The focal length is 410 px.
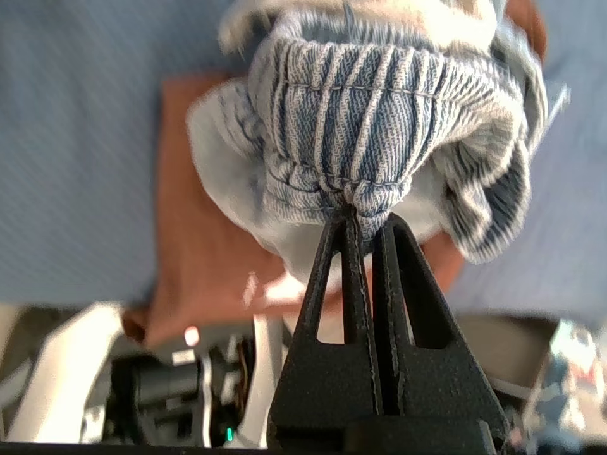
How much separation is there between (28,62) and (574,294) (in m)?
1.099

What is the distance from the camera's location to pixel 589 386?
129.6 cm

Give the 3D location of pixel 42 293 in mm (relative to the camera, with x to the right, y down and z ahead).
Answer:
(-193, 49, 314)

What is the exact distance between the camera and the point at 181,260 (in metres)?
0.341

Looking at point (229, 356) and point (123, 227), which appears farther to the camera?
point (229, 356)

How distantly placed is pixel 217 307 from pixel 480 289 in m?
0.481

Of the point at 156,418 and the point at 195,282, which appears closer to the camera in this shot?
the point at 195,282

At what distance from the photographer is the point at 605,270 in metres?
1.014

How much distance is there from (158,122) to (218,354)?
0.705 metres

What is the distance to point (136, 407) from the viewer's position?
0.799 m

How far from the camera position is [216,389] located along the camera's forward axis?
898 millimetres

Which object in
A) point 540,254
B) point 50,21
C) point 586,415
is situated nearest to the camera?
point 50,21

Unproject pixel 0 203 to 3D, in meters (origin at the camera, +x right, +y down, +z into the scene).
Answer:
(-0.194, -0.016, 0.275)

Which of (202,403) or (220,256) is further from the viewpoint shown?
(202,403)

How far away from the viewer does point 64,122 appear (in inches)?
10.70

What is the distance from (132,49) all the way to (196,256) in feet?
0.516

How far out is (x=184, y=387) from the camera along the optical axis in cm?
85.1

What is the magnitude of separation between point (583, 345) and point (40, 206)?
1472 millimetres

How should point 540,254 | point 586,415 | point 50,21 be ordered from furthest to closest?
point 586,415, point 540,254, point 50,21

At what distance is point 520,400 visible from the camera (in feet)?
4.260

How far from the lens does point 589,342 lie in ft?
4.089

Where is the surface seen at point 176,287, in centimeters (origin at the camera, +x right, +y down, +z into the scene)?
(-10.5, 4.9, 34.8)

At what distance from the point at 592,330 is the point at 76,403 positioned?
1.419 m
